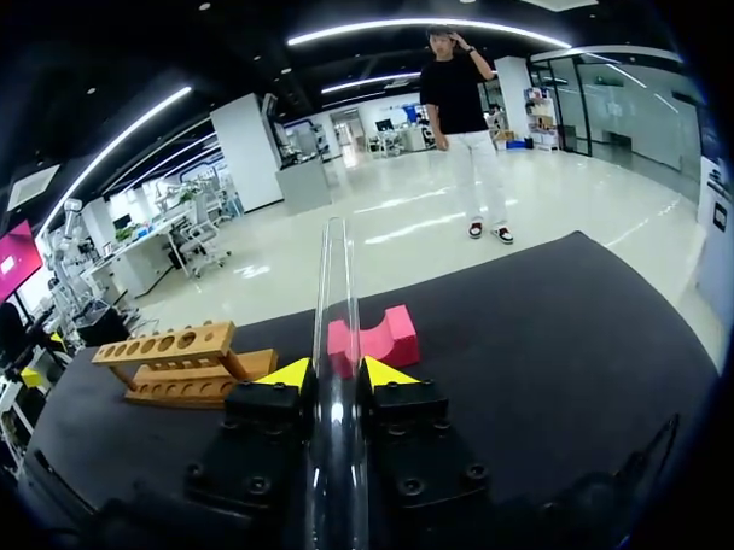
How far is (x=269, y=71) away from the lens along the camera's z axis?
9.278 feet

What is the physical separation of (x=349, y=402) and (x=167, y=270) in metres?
4.30

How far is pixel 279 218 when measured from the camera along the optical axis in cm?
378.1

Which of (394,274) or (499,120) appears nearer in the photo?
(394,274)

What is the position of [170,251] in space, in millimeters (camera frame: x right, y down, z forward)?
(-2928, -337, 2998)

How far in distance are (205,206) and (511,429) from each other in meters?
3.48

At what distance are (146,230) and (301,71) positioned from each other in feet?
12.74

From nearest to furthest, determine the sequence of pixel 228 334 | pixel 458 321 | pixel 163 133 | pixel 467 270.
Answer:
1. pixel 228 334
2. pixel 458 321
3. pixel 467 270
4. pixel 163 133

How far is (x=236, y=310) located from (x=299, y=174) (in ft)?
7.79

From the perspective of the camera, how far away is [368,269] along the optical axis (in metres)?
1.97

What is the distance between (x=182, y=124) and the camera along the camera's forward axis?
3.46 metres

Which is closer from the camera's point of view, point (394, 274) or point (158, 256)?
point (394, 274)

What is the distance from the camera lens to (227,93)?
10.052ft

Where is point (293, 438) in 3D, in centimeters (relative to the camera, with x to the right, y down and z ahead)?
(-2.0, 4.9, 6.2)

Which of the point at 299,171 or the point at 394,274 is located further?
the point at 299,171

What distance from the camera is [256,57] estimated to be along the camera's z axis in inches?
87.57

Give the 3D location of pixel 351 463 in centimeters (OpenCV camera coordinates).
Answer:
(-0.4, 6.8, 7.3)

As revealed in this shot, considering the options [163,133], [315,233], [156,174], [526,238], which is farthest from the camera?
[156,174]

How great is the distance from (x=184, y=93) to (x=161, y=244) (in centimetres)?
236.3

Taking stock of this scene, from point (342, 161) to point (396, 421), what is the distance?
6062 mm

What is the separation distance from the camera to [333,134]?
5.30 meters

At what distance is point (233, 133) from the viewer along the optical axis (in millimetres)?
3790

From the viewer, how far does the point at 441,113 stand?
1.31 metres
